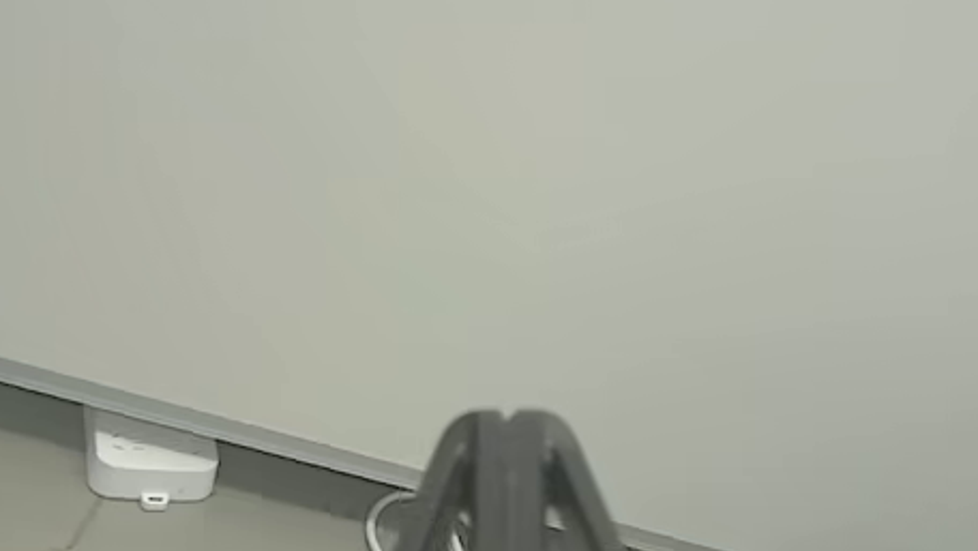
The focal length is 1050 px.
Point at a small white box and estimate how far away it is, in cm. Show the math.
Pixel: (151, 462)
Edges: (89, 449), (213, 482)
Size in the image = √((213 - 89)² + (482 - 449)²) = 128 px
Real size ≈ 9.6 cm
Distance = focal length × real size / size in the image = 1050 × 9.6 / 128 = 78.8 cm
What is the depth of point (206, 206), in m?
0.706
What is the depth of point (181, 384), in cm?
78.1
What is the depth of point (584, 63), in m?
0.663
